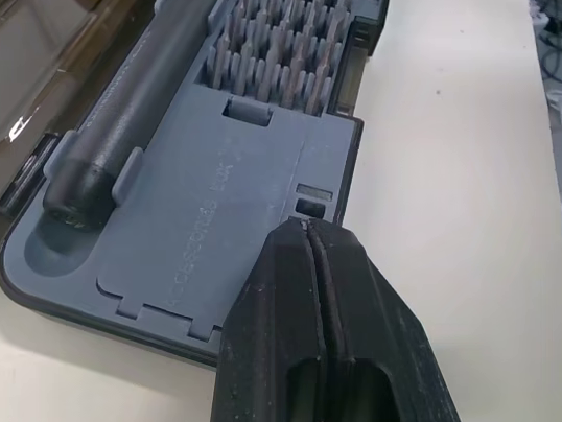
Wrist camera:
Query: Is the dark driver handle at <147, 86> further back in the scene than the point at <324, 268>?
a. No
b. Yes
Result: b. Yes
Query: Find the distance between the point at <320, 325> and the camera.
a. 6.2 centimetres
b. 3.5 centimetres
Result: a. 6.2 centimetres
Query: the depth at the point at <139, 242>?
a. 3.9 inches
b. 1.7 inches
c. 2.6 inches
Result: a. 3.9 inches
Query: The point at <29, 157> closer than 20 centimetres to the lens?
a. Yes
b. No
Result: a. Yes
